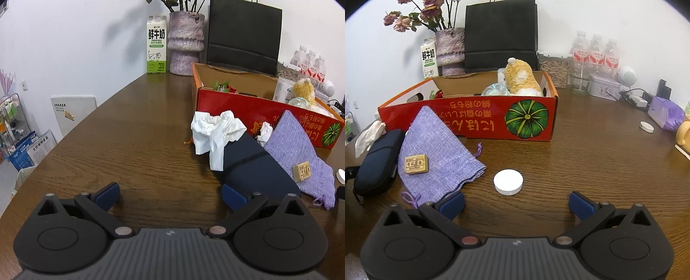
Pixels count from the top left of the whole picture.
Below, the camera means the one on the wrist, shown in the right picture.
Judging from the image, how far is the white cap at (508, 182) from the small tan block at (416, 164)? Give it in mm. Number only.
120
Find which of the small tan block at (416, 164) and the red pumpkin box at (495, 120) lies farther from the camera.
red pumpkin box
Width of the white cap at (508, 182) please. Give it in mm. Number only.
31
